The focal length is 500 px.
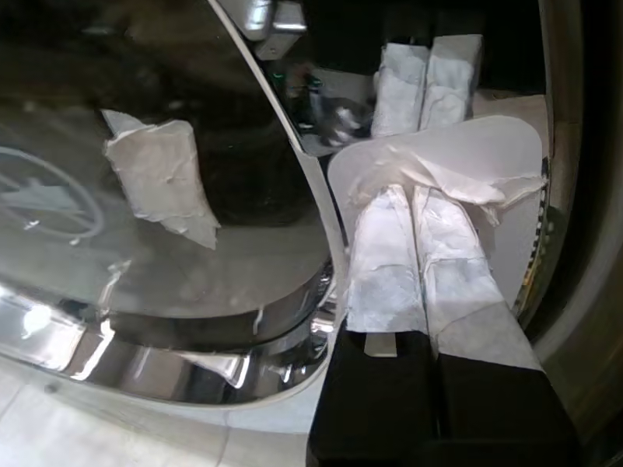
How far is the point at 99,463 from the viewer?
73.4 centimetres

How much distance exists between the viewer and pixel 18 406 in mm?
807

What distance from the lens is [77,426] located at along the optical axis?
30.41 inches

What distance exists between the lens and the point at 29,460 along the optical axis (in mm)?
754

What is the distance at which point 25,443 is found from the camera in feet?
2.530

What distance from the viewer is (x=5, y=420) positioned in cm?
79.7

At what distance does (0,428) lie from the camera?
79.2 centimetres
